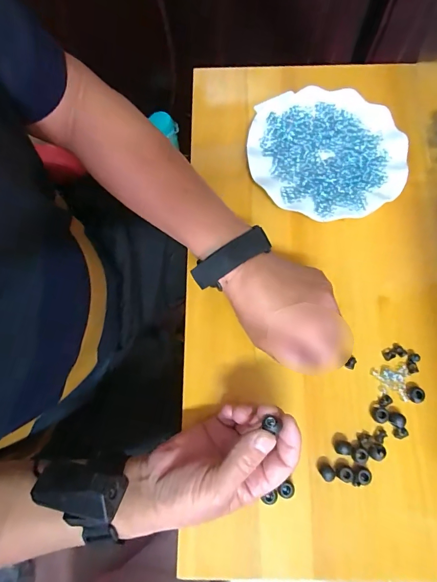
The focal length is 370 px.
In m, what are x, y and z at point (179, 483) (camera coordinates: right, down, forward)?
(-0.030, 0.149, 0.285)

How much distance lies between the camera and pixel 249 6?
2.152 ft

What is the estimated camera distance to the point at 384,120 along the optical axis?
0.44 m

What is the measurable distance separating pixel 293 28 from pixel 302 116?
371 millimetres

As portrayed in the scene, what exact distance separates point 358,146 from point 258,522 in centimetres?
42.5

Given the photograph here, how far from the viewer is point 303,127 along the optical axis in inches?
17.99

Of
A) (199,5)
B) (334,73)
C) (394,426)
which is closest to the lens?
(394,426)

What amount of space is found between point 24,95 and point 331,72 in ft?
1.32

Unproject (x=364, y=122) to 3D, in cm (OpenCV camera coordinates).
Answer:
(17.9, -20.6, 45.2)

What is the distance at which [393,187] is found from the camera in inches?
16.43

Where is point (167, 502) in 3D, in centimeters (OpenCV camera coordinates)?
(-3.9, 16.2, 28.2)

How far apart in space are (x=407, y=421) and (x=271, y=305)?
184 millimetres

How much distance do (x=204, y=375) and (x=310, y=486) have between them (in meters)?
0.14

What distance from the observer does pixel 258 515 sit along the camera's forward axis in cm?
34.4

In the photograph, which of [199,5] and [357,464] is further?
[199,5]

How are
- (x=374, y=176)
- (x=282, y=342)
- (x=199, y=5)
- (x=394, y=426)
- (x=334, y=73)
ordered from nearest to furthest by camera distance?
(x=282, y=342) → (x=394, y=426) → (x=374, y=176) → (x=334, y=73) → (x=199, y=5)

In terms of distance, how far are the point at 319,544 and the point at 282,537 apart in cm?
3.3

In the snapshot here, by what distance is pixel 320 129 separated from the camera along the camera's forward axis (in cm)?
45.5

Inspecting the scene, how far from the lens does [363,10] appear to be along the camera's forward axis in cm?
66.9

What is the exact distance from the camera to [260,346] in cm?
33.8

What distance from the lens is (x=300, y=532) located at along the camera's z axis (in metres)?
0.34

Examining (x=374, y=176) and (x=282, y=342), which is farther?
(x=374, y=176)
